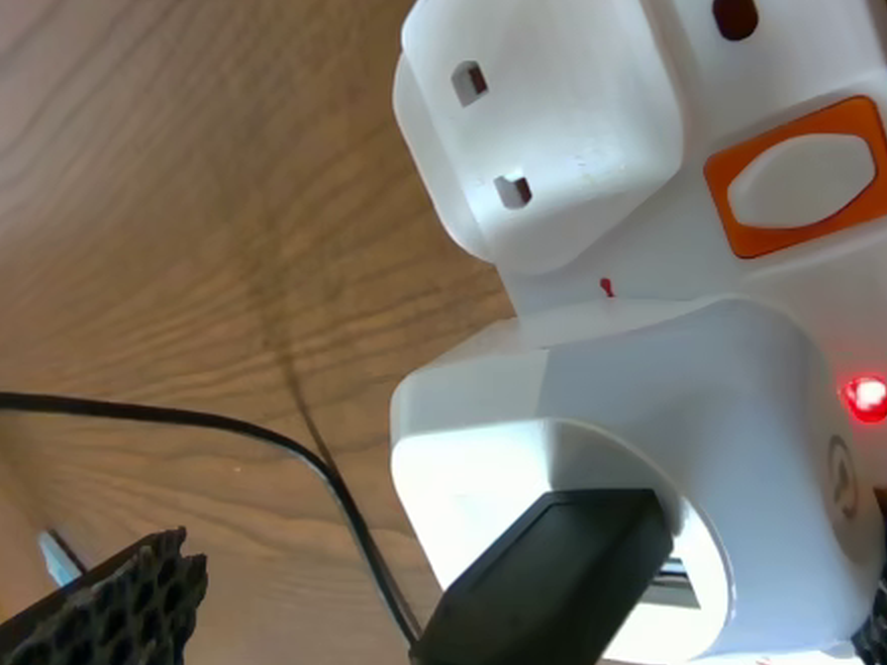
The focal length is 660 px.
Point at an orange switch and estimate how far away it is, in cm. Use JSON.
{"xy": [801, 172], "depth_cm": 8.4}
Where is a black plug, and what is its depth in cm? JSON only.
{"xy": [548, 581], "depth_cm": 6.3}
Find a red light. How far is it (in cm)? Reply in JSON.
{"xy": [865, 393], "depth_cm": 9.0}
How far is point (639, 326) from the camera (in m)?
0.083
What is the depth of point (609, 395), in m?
0.077
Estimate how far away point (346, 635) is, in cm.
27.8
